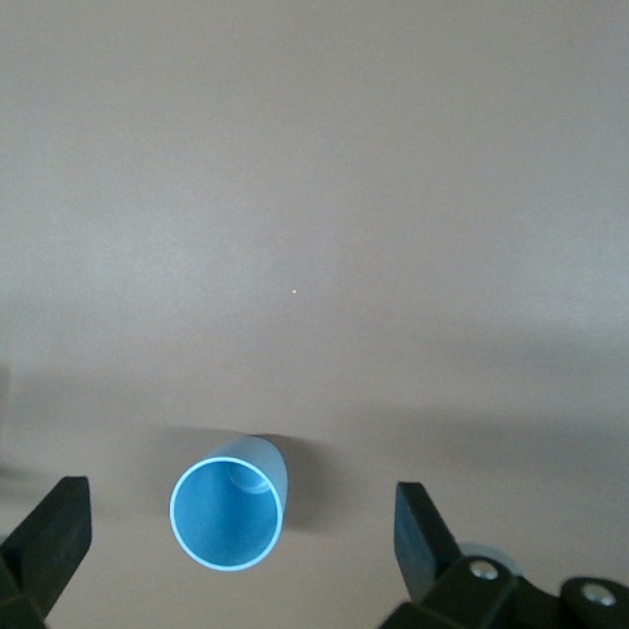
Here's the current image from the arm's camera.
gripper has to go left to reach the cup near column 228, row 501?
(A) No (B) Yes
B
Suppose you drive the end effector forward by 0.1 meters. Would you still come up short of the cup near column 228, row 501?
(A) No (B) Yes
B
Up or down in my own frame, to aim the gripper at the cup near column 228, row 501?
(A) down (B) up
A
